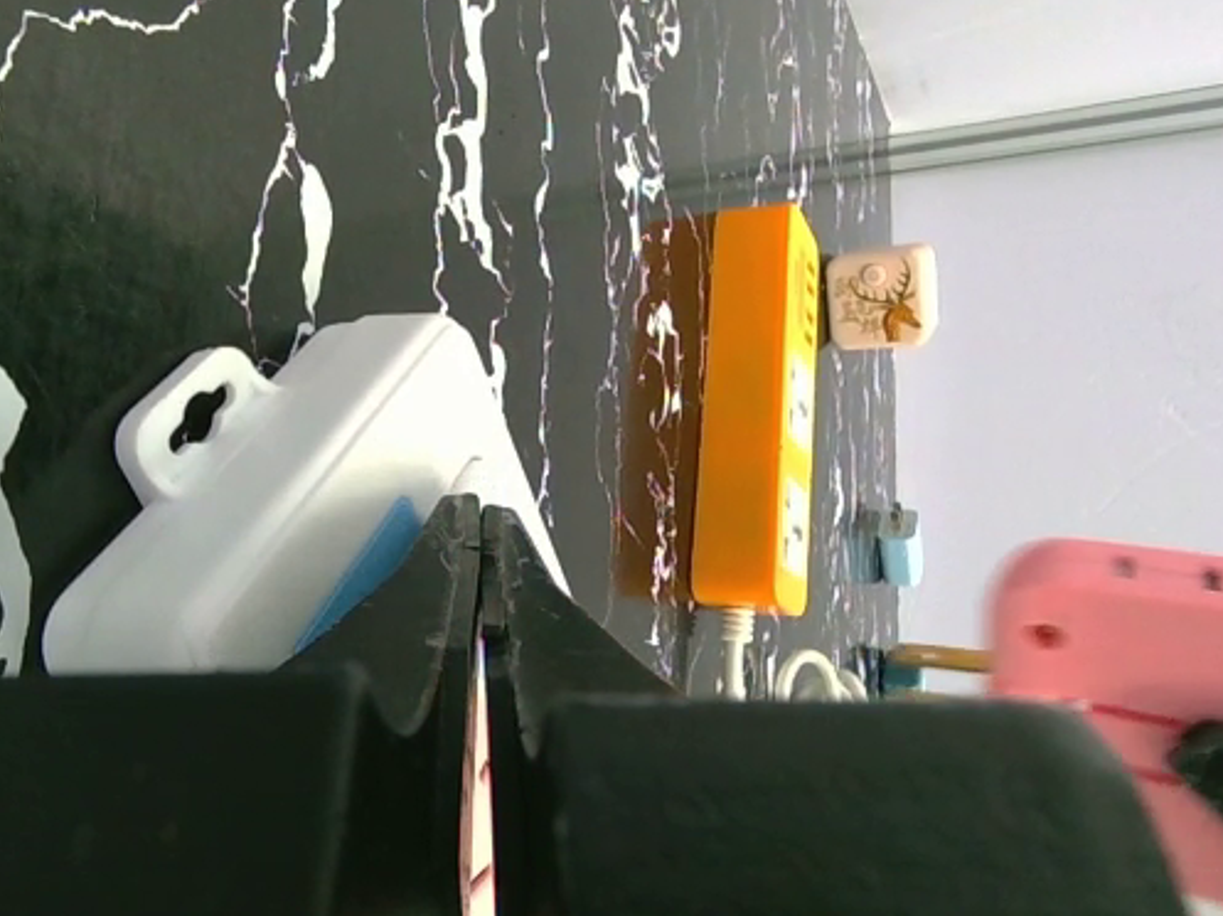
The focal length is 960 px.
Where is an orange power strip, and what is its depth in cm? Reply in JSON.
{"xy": [756, 424], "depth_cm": 34.9}
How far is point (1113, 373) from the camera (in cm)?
79.4
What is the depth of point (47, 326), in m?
0.127
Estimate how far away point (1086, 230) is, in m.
0.820
